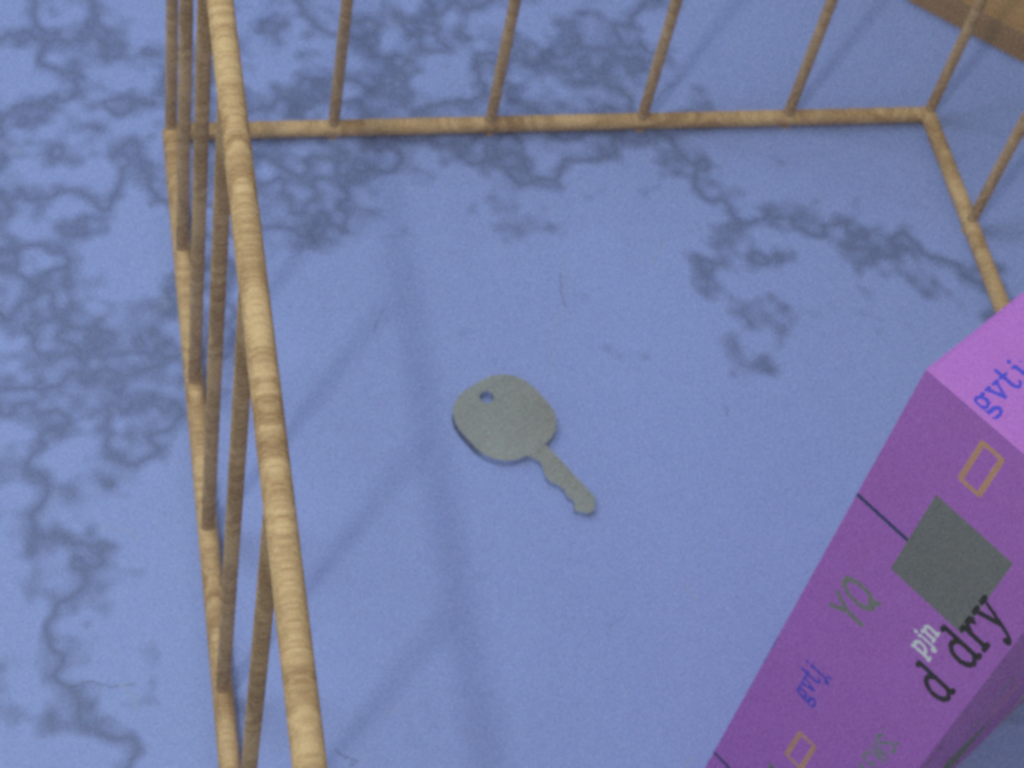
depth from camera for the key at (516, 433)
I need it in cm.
52.5

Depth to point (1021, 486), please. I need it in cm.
32.6

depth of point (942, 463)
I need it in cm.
33.9

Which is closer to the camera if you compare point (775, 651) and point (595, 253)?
point (775, 651)

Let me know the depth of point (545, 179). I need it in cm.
58.4

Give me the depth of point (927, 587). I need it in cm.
36.0

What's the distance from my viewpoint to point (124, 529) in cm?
49.3

